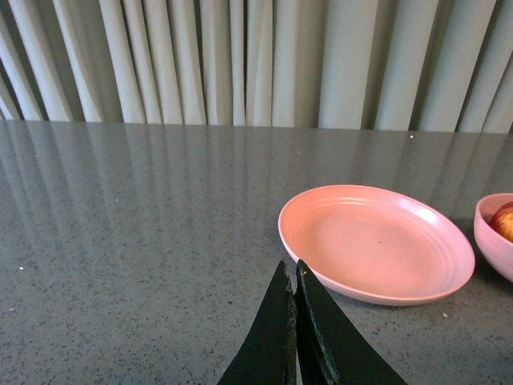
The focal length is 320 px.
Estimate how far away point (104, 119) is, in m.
0.76
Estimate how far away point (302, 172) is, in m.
0.54
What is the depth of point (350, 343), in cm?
6.6
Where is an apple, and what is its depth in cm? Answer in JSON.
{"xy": [501, 222], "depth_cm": 31.8}
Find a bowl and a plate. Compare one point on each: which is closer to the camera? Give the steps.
Bowl: at (495, 248), depth: about 29.1 cm
Plate: at (377, 245), depth: about 35.7 cm
Depths: 29.1 < 35.7
Closer to the camera: bowl
